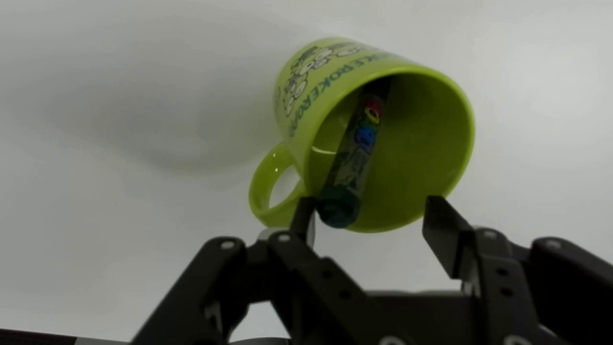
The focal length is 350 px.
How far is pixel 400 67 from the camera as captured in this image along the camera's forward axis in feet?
0.439

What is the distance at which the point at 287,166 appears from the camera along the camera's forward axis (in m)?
0.255

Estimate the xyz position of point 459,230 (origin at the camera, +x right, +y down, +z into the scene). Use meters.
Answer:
(0.058, 0.022, 0.134)

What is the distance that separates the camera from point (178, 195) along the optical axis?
0.828 feet

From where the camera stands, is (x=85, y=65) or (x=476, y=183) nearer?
(x=85, y=65)

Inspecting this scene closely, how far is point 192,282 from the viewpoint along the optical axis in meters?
0.098

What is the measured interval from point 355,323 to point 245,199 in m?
0.200

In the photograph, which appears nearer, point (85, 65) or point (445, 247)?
point (445, 247)

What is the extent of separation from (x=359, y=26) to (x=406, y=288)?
0.264 m

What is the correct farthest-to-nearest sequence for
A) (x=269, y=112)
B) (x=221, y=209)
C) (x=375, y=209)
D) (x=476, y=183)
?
1. (x=476, y=183)
2. (x=221, y=209)
3. (x=269, y=112)
4. (x=375, y=209)

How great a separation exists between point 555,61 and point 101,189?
0.345 metres

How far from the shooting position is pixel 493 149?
11.78 inches

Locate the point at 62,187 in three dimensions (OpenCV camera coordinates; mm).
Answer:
(-160, 9, 230)

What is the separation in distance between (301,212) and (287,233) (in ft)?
0.067

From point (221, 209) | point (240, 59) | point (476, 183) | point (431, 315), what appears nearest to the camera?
point (431, 315)

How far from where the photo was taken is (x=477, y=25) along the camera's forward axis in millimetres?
242

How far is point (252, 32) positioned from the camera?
21.1 cm

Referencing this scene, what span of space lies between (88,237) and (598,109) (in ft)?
1.393

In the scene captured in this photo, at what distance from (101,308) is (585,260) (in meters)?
0.320

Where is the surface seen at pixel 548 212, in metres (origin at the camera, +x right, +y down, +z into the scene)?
(0.244, 0.038, 0.357)

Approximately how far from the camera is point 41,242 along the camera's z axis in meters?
0.245

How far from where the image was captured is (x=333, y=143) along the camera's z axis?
0.244 meters
